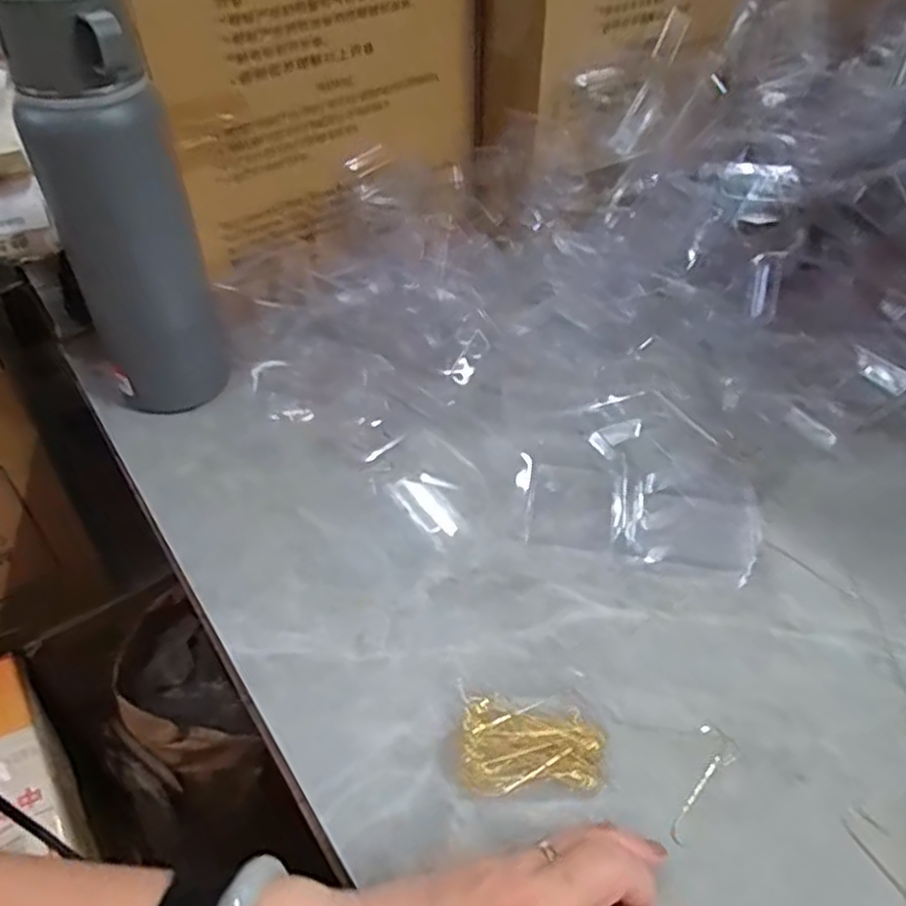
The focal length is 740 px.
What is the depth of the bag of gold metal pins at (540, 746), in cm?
36.0
